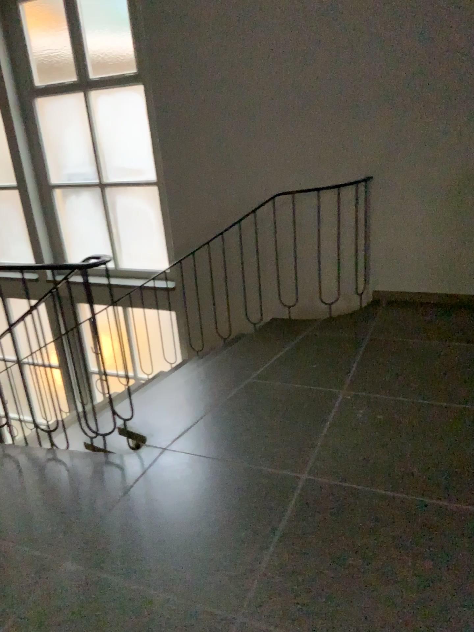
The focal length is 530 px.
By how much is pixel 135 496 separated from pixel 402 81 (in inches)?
118

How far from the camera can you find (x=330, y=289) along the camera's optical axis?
13.5 feet

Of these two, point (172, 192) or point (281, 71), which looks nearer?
point (281, 71)

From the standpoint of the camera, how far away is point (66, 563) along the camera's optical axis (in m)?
1.85

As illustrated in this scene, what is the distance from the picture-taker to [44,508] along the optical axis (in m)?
2.13

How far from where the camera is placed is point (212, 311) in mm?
4527

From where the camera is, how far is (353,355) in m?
3.19

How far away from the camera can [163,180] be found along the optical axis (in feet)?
14.4

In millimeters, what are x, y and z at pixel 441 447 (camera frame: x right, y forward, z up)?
(879, 2246, -588)

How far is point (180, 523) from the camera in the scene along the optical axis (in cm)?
198

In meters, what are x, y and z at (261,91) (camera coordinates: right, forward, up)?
(0.19, 3.82, 1.58)

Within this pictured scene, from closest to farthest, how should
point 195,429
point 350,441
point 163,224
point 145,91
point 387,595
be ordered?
1. point 387,595
2. point 350,441
3. point 195,429
4. point 145,91
5. point 163,224

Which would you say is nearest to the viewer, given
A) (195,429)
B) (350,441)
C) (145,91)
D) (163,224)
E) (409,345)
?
(350,441)

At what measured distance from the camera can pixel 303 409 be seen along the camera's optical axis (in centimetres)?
266

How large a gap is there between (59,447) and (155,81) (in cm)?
288

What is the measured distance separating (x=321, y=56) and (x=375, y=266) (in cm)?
152

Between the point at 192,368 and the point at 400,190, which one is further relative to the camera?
the point at 400,190

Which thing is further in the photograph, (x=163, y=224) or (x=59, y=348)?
(x=163, y=224)

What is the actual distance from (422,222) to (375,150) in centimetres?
60

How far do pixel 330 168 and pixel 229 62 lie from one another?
1074 millimetres

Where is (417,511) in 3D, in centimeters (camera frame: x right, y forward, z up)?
(66, 192, -74)

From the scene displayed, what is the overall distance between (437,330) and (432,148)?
1214 millimetres

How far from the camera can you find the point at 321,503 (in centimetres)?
201
